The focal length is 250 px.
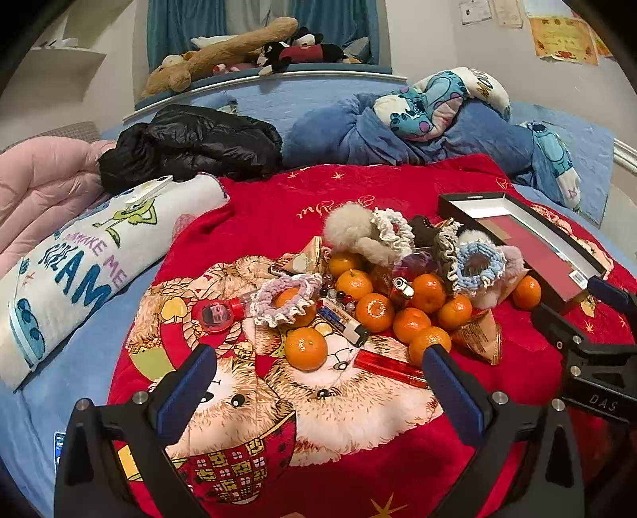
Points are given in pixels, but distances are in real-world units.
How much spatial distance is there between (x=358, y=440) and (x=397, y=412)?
3.8 centimetres

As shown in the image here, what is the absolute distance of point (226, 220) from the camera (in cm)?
46.3

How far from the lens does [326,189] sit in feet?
1.89

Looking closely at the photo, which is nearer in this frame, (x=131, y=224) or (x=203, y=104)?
(x=131, y=224)

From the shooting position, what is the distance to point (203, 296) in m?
0.26

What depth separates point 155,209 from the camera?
13.67 inches

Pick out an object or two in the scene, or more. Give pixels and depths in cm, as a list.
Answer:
- red lighter (388,368): 18.8 cm
- mandarin (305,348): 19.4 cm
- red blanket (278,207): 49.5 cm

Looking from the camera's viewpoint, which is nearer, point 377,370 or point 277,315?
point 377,370

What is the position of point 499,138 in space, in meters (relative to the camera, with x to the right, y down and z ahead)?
(0.584, -0.436, 0.533)

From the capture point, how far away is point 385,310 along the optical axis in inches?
8.87

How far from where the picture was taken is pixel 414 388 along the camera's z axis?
0.568 ft

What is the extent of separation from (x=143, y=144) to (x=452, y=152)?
1.10 m

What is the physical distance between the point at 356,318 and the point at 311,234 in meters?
0.20

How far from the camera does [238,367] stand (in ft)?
0.64

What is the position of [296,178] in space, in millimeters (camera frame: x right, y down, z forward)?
(-63, -260, 628)

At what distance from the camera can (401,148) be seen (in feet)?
2.26

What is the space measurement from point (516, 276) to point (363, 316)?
0.17m

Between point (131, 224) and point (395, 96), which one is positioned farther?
point (395, 96)
